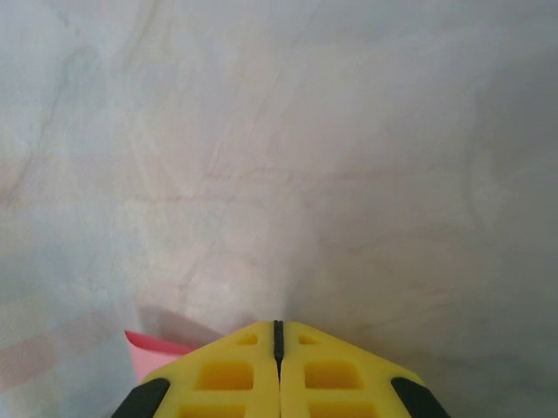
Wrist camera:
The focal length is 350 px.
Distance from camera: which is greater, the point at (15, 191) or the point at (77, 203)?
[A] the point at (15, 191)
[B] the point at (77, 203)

[A]

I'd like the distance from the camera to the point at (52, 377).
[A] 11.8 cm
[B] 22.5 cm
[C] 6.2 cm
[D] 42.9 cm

[B]

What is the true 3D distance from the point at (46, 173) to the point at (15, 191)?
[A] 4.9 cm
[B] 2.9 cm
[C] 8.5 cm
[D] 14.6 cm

[A]

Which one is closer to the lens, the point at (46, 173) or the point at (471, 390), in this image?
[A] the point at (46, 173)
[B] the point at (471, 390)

[B]

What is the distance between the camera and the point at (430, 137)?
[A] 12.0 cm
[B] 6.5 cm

[B]

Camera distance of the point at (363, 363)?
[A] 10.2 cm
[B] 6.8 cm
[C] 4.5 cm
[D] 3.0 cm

[B]

